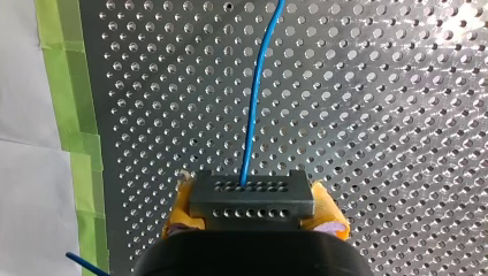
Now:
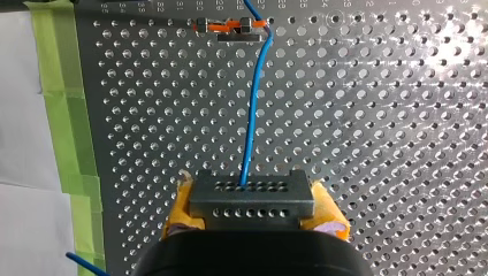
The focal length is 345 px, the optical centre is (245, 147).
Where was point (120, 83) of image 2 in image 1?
[121, 37]
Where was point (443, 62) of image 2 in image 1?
[463, 24]
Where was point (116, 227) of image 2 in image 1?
[117, 186]
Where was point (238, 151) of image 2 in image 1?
[243, 112]
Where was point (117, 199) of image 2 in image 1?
[119, 159]
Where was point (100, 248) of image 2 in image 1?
[101, 208]
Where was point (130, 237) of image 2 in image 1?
[131, 197]
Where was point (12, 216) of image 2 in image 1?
[11, 173]
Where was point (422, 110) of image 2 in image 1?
[436, 75]
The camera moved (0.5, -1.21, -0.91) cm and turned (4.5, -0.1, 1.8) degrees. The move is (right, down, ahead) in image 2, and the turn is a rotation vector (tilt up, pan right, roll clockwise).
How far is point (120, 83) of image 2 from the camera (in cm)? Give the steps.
In image 1: (121, 37)
Lens distortion: small
Corrected for the turn = (121, 37) rotated by (-4.5, 0.1, -1.8) degrees = (121, 70)
Disparity in y = 70 - 83 = -13 px
Pixels from centre = 70 - 147 = -77 px
Depth = (focal length · move down - pixels from centre · move ahead) / disparity = (345 · (-1.21) - (-77) · (-0.91)) / (-13) = (-417.45 - 70.07) / (-13) = -487.52 / (-13) = 37.5 cm
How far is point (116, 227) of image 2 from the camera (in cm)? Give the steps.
In image 1: (117, 186)
Lens distortion: small
Corrected for the turn = (117, 186) rotated by (-4.5, 0.1, -1.8) degrees = (118, 218)
Disparity in y = 218 - 227 = -9 px, too small to triangulate
Estimated depth ≈ 42.9 cm
